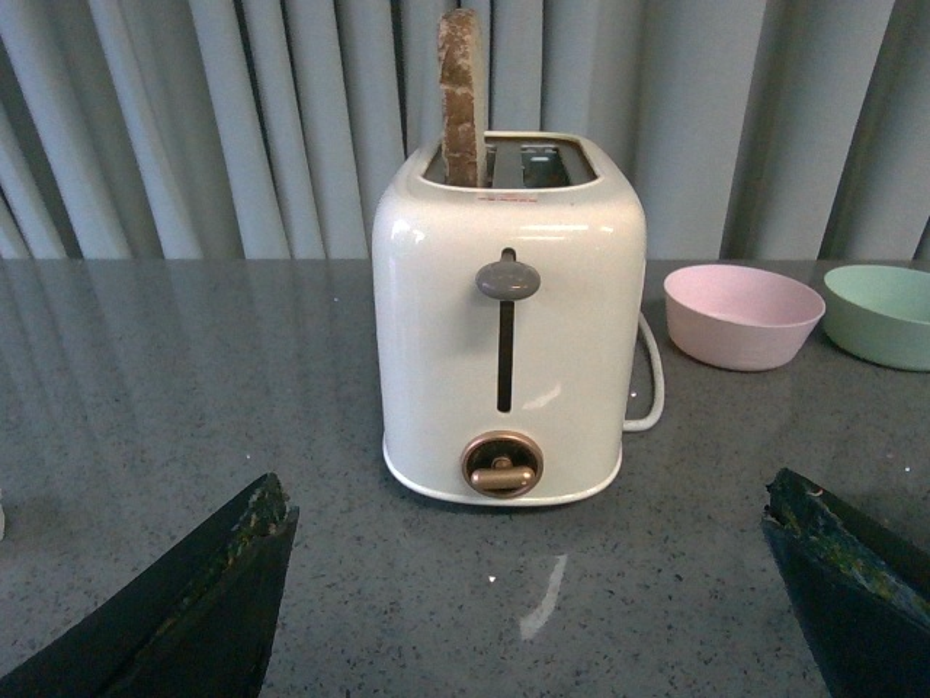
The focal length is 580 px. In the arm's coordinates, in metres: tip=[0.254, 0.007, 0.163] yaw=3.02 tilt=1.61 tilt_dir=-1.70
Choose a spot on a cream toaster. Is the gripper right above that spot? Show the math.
Cream toaster: pixel (504, 336)
Spot straight below the gripper: below the picture
Gap right in the picture ~ 0.010 m
Gap up in the picture ~ 0.140 m
Picture right, in the arm's axes = (cos(yaw), sin(yaw)) = (cos(3.02), sin(3.02)) = (-0.993, 0.121)
Picture up, in the arm's axes = (-sin(yaw), cos(yaw)) = (-0.121, -0.993)
Move = gap right * picture right + gap up * picture up = 0.010 * (-0.993, 0.121) + 0.140 * (-0.121, -0.993) = (-0.027, -0.138) m
Goal = tip + move = (0.254, 0.007) + (-0.027, -0.138) = (0.227, -0.131) m
Distance to move = sqrt((-0.027)**2 + (-0.138)**2) = 0.141 m
Lined up (within 0.02 m)? 0.141 >= 0.02, so no
